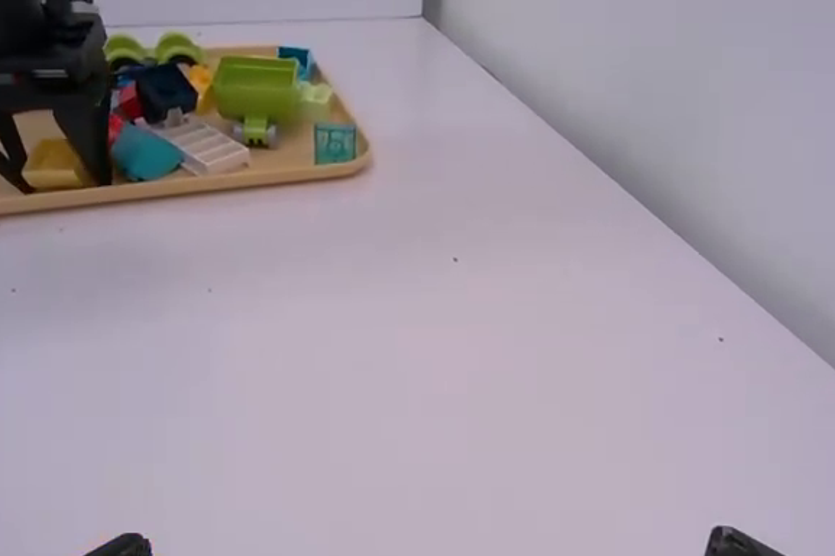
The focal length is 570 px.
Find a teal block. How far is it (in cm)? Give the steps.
Location: (336, 141)
Endpoints: (314, 144), (355, 144)
Apparent size = 355 - 314 = 41 px
Actual size: about 3.3 cm
Depth = focal length * actual size / apparent size = 570 * 3.3 / 41 = 45.9 cm
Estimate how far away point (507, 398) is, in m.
0.301
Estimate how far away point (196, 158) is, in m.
0.416
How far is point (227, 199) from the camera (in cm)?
41.3
